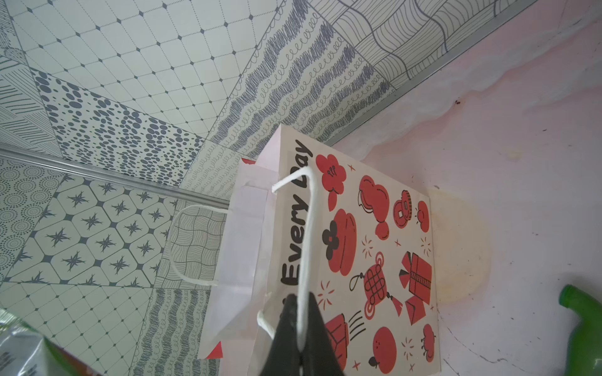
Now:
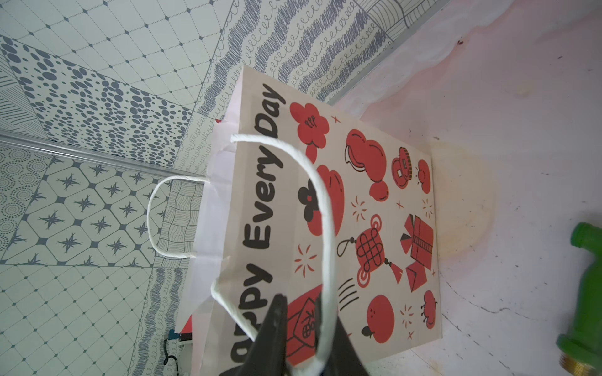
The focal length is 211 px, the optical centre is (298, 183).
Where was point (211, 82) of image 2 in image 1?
[225, 115]
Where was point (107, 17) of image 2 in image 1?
[138, 60]
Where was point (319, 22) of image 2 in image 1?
[330, 72]
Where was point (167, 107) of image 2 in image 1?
[181, 134]
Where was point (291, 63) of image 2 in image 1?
[302, 103]
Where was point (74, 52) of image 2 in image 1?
[102, 86]
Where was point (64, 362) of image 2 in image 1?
out of view
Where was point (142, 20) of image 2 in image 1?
[170, 64]
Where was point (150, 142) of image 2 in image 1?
[160, 164]
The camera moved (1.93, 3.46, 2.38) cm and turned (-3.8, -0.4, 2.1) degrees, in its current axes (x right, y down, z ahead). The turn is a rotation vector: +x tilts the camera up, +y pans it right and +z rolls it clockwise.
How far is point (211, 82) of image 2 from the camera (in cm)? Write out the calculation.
In image 1: (225, 115)
Lens distortion: small, but non-square pixels can throw off triangulation
Estimated depth ≈ 48.2 cm
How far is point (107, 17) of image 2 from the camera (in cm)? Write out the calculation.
In image 1: (138, 60)
Lens distortion: small, but non-square pixels can throw off triangulation
Estimated depth ≈ 36.1 cm
